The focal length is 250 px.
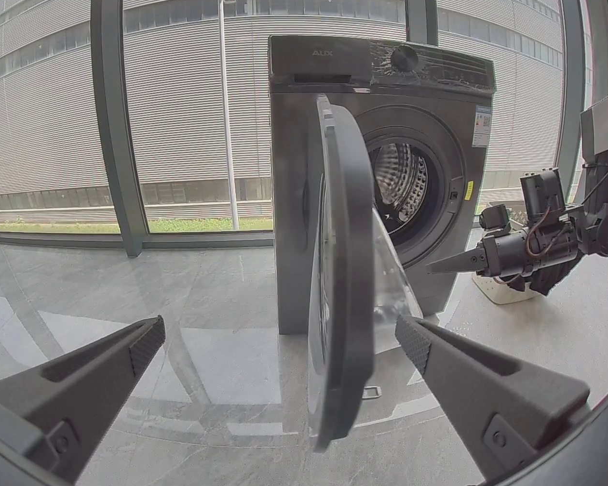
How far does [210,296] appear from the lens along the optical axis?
0.967 m

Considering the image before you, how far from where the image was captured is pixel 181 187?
46.18 inches

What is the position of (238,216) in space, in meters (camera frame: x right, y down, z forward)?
(-0.341, -0.130, 1.276)

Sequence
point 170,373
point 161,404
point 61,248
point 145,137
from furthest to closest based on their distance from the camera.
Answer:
1. point 61,248
2. point 145,137
3. point 170,373
4. point 161,404

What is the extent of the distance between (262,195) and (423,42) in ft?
3.542

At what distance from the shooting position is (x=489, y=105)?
1.704 ft

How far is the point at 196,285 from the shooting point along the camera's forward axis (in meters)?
1.017

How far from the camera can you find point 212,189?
3.945 feet

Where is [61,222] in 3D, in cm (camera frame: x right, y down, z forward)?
(-153.4, -5.4, 116.6)

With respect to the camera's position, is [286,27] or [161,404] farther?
[286,27]

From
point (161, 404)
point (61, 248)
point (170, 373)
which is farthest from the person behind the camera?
point (61, 248)

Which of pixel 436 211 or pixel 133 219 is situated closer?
pixel 436 211

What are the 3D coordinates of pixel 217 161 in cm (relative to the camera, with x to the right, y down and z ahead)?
(-42.0, -39.2, 112.7)

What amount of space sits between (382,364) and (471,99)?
0.768 meters

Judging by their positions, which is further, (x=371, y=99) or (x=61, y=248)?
(x=61, y=248)

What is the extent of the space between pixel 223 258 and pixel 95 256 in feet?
2.497

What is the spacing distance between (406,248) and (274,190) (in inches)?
16.17

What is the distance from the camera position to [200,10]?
0.753 metres

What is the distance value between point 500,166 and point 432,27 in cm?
102.4

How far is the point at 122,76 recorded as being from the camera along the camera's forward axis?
2.694ft

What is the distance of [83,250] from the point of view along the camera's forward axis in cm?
116.4

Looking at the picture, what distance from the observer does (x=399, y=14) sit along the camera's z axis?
0.870m

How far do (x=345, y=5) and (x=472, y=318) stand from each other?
1428 millimetres
